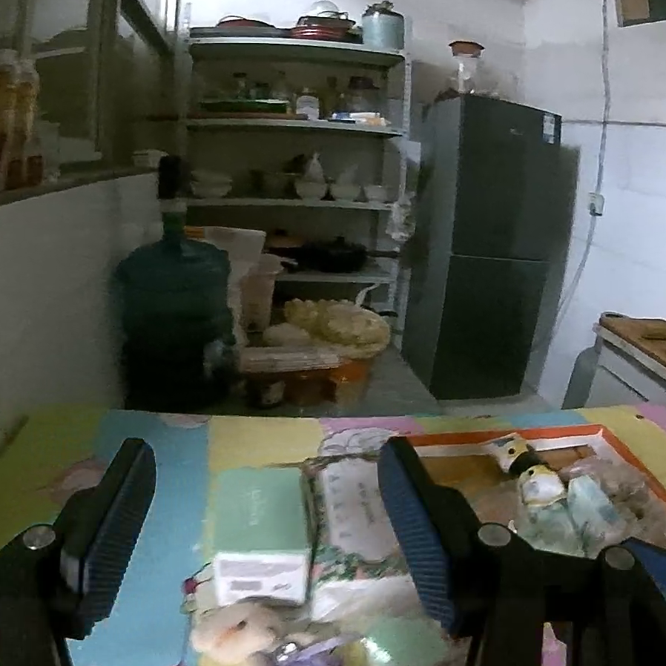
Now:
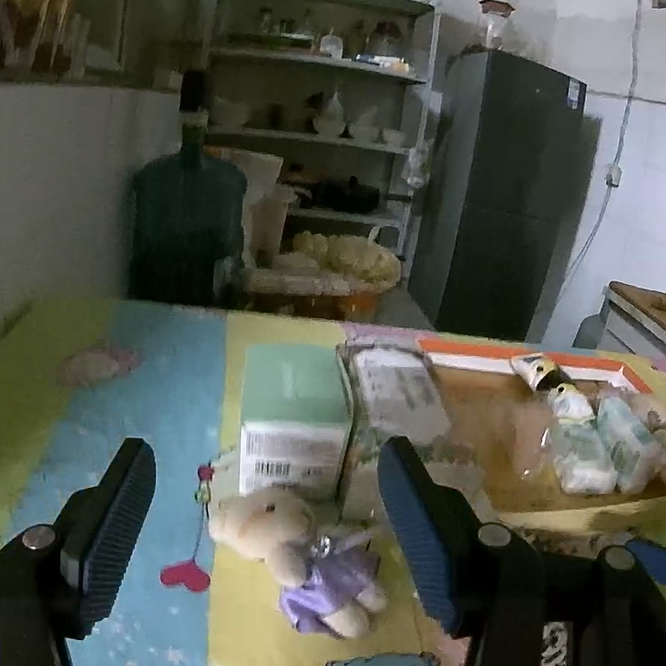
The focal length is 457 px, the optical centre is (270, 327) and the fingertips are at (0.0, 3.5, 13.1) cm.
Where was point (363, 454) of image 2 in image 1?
[324, 573]
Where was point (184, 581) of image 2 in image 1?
out of view
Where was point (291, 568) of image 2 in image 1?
out of view
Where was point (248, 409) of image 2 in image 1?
[218, 537]
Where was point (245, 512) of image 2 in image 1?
[221, 628]
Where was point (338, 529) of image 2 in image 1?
[306, 636]
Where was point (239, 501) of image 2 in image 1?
[218, 614]
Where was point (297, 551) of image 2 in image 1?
[267, 659]
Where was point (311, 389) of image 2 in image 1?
[276, 515]
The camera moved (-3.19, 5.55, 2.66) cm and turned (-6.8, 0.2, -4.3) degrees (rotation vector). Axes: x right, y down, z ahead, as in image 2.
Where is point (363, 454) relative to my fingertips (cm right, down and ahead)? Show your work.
Same point in image 1: (324, 573)
Lens distortion: noticeable, but triangulation still works here
Without the rotation = (324, 573) rotated by (6.8, -0.2, 4.3) degrees = (304, 510)
Parallax in x = 304 − 363 = -59 px
Pixels from centre = 304 − 270 = 34 px
Depth = (focal length × move right − pixels from centre × move ahead) ÷ parallax = (457 × (-3.19) − 34 × 2.66) ÷ (-59) = (-1457.83 − 90.44) ÷ (-59) = -1548.27 ÷ (-59) = 26.2 cm
Right of the camera ≈ 5.6 cm
Down from the camera ≈ 7.6 cm
From the fingertips = (right, down, depth) − fingertips = (5.6, 7.6, 26.2) − (0.0, 3.5, 13.1) = (5.6, 4.1, 13.1) cm
Between the fingers? no
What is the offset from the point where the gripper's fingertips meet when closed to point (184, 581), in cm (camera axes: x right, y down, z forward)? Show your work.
Same point in image 1: out of view, so can't triangulate
Depth by eye ≈ 22.3 cm
Right of the camera ≈ -4.8 cm
Down from the camera ≈ 14.1 cm
From the fingertips = (right, down, depth) − fingertips = (-4.8, 14.1, 22.3) − (0.0, 3.5, 13.1) = (-4.8, 10.6, 9.2) cm
Between the fingers? no
